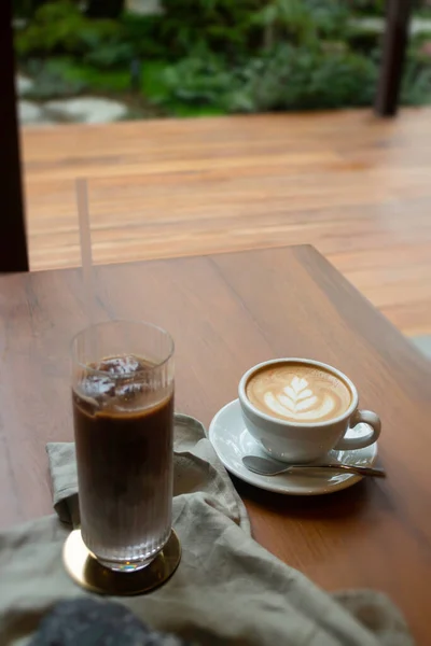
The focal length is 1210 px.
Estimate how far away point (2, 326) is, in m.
1.14
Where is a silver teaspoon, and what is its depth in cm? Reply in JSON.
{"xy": [282, 467], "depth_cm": 95.6}
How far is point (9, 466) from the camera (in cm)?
95.8
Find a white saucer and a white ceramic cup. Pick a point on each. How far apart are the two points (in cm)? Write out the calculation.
White saucer: at (287, 483), depth ~ 94.3 cm
White ceramic cup: at (307, 433), depth ~ 93.1 cm
Offset across the image ~ 4.3 cm
Depth offset = 94.3 - 93.1 = 1.2 cm
Total distance = sqrt(offset across the image**2 + depth offset**2) = sqrt(4.3**2 + 1.2**2) = 4.5 cm
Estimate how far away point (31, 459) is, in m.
0.97
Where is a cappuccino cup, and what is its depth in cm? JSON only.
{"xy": [304, 410], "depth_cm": 95.9}
